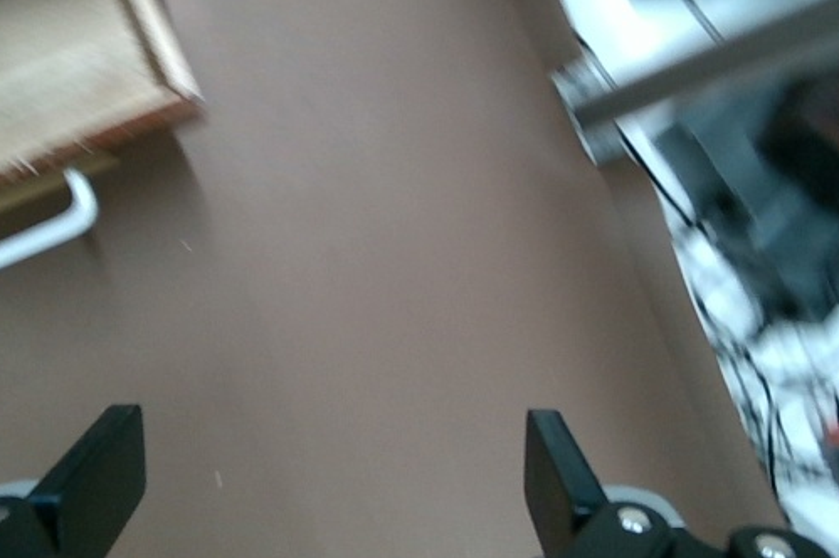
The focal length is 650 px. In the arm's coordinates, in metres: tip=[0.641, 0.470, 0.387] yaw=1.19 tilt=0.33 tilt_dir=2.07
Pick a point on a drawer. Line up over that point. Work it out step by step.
Drawer: at (12, 69)
Spot straight below the gripper: (268, 323)
Offset right in the image ≈ -0.168 m
Offset up in the image ≈ 0.170 m
Image right, in the arm's axes = (cos(yaw), sin(yaw)) = (cos(1.19), sin(1.19)) = (0.372, 0.928)
Image up, in the arm's axes = (-sin(yaw), cos(yaw)) = (-0.928, 0.372)
Move = offset right × image right + offset up × image up = -0.168 × (0.372, 0.928) + 0.170 × (-0.928, 0.372) = (-0.220, -0.093) m
New position = tip + move = (0.641, 0.470) + (-0.220, -0.093) = (0.421, 0.377) m
Length of the move = √((-0.220)² + (-0.093)²) = 0.239 m
Lined up before the move (within 0.02 m)? 0.239 ≥ 0.02, so no
